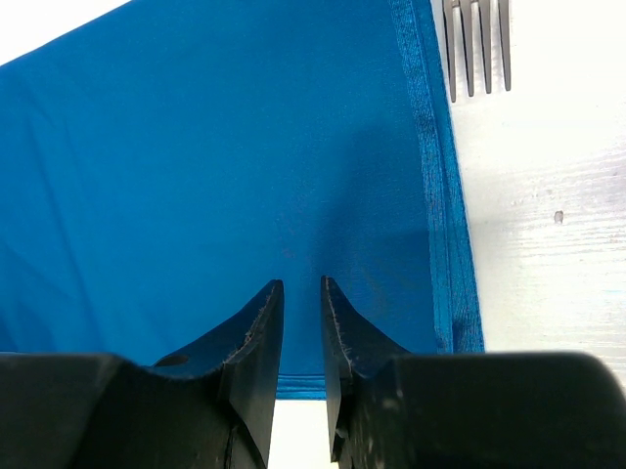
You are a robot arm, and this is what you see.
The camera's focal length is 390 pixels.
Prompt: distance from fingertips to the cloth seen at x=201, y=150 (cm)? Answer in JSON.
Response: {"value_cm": 11.6}

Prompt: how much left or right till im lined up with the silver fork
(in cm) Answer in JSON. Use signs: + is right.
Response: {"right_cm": 6.9}

